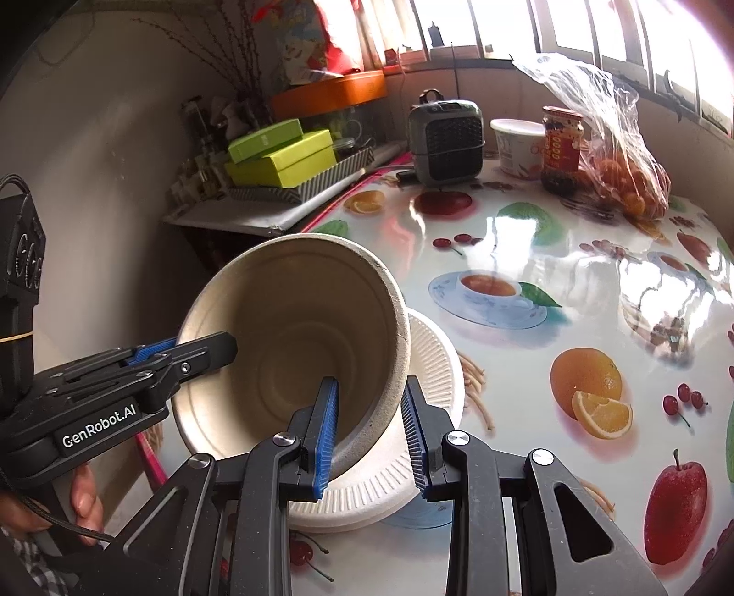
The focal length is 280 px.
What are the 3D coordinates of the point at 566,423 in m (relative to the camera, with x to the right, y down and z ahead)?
(0.133, 0.074, 0.142)

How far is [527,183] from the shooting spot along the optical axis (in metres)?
0.367

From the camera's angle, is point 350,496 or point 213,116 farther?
point 213,116

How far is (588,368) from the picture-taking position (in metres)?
0.161

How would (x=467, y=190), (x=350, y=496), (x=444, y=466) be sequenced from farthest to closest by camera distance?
(x=467, y=190) → (x=350, y=496) → (x=444, y=466)

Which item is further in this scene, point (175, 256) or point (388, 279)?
point (175, 256)

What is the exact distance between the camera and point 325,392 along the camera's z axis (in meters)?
0.107

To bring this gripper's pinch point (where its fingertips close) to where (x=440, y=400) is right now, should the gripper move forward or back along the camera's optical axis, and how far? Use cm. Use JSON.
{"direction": "forward", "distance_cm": 2.5}

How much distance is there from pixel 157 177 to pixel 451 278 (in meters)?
1.045

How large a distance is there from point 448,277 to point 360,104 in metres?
0.531

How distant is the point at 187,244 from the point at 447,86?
1.009 m

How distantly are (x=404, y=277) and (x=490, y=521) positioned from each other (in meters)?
0.244

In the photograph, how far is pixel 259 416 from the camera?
154 millimetres

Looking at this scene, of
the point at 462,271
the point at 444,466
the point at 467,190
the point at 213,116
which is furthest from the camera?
the point at 213,116

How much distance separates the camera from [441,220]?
33.0cm

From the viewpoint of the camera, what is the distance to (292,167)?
1.565ft

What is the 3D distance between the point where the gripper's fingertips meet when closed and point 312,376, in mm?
48

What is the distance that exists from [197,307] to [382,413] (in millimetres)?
125

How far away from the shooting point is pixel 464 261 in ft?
0.889

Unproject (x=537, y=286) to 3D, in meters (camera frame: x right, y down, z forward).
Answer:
(0.158, -0.023, 0.226)

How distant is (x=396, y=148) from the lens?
25.16 inches

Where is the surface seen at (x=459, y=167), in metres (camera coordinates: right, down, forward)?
(0.140, -0.218, 0.370)

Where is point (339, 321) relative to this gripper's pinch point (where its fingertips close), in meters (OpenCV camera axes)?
(-0.016, -0.031, 0.031)

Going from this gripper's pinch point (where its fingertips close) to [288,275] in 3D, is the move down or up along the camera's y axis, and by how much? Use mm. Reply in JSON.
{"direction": "up", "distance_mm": 58}

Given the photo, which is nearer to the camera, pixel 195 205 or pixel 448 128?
pixel 448 128

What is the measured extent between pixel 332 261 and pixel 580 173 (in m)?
0.434

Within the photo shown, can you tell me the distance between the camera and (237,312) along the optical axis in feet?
0.533
